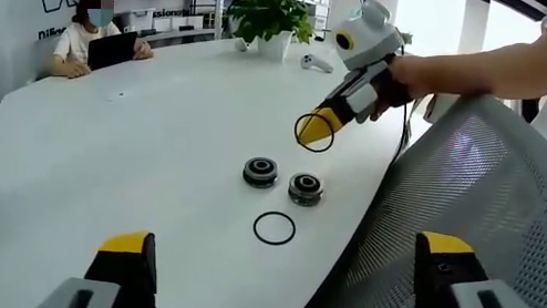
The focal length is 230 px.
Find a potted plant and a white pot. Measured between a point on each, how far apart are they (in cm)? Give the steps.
Potted plant: at (268, 18), depth: about 84.5 cm
White pot: at (272, 49), depth: about 93.0 cm
Offset across the image: about 10.6 cm
Depth offset = 93.0 - 84.5 = 8.5 cm
Distance = sqrt(offset across the image^2 + depth offset^2) = sqrt(10.6^2 + 8.5^2) = 13.6 cm
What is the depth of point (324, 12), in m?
4.47
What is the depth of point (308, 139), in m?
0.25
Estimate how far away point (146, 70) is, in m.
0.67
